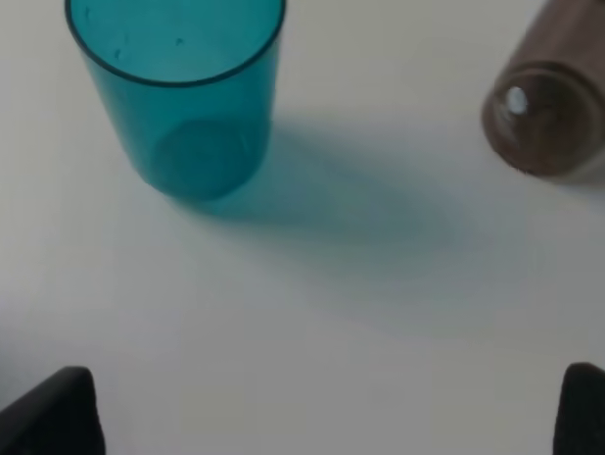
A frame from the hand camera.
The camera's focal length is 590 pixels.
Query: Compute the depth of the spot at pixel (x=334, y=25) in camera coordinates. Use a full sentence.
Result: The spot at pixel (x=334, y=25) sits 0.312 m from the camera.
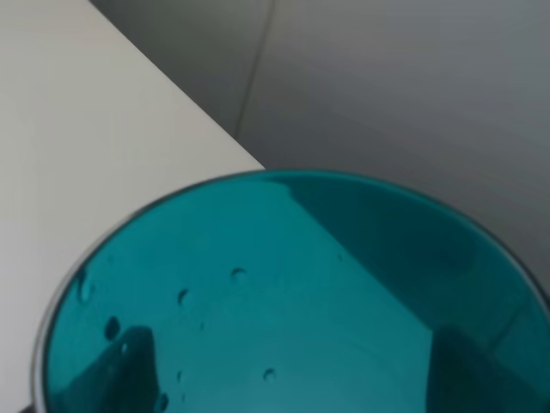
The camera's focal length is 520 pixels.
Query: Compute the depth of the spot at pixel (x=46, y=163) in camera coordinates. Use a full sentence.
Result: The spot at pixel (x=46, y=163) sits 0.350 m from the camera.
